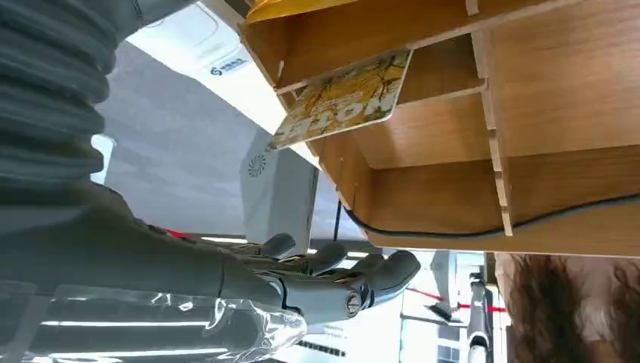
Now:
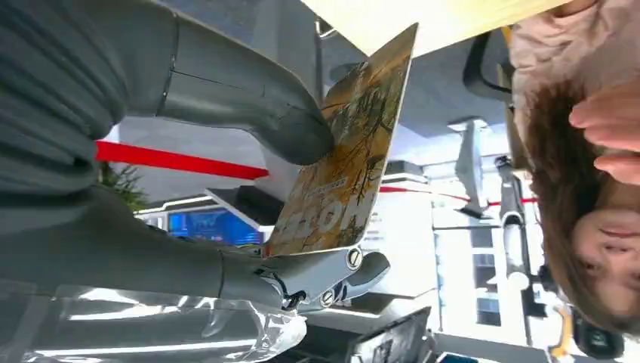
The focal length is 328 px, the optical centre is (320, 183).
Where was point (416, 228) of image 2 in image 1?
[385, 313]
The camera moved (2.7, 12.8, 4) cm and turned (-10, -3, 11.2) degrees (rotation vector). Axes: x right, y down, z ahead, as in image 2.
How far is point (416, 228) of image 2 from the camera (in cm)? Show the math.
Same point in image 1: (385, 313)
Lens distortion: small
Corrected for the turn = (385, 313) rotated by (10, 3, -11.2) degrees = (417, 236)
Parallax in y = 236 - 228 = 8 px, too small to triangulate
Depth ≈ 458.8 cm
